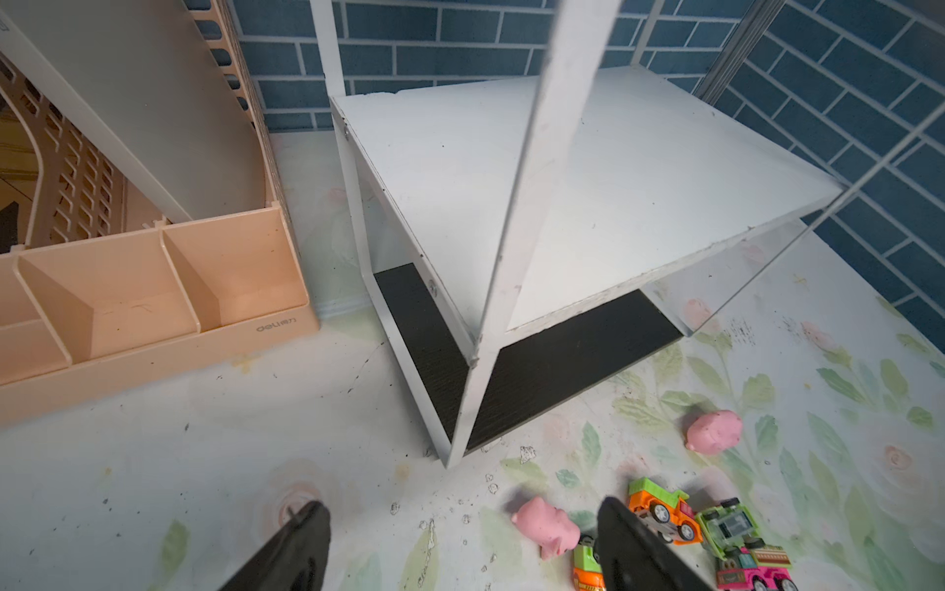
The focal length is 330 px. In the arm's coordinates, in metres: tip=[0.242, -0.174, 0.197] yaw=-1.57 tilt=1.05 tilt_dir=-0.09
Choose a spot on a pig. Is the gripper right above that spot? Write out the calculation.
Pig: at (539, 520)
Spot straight below the gripper: (420, 530)
Error right in the picture ≈ 0.086 m
Error up in the picture ≈ 0.005 m
Picture right, in the arm's axes = (cos(yaw), sin(yaw)) = (cos(-1.57), sin(-1.57)) = (0.001, -1.000)
Picture up, in the arm's axes = (-sin(yaw), cos(yaw)) = (1.000, 0.001)
Move = error right × picture right + error up × picture up = 0.086 × (0.001, -1.000) + 0.005 × (1.000, 0.001) = (0.005, -0.086) m
Target = tip + move = (0.242, -0.174) + (0.005, -0.086) = (0.247, -0.260) m
Length of the move = √(0.005² + (-0.086)²) = 0.086 m
Lined up (within 0.02 m)? 0.086 ≥ 0.02, so no
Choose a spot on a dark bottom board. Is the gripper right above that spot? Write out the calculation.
Dark bottom board: at (549, 366)
Spot straight below the gripper: (420, 530)
Error right in the picture ≈ 0.116 m
Error up in the picture ≈ 0.128 m
Picture right, in the arm's axes = (cos(yaw), sin(yaw)) = (cos(-1.57), sin(-1.57)) = (0.001, -1.000)
Picture up, in the arm's axes = (-sin(yaw), cos(yaw)) = (1.000, 0.001)
Move = error right × picture right + error up × picture up = 0.116 × (0.001, -1.000) + 0.128 × (1.000, 0.001) = (0.128, -0.116) m
Target = tip + move = (0.242, -0.174) + (0.128, -0.116) = (0.370, -0.290) m
Length of the move = √(0.128² + (-0.116)²) = 0.173 m
Lined up (within 0.02 m)? 0.173 ≥ 0.02, so no
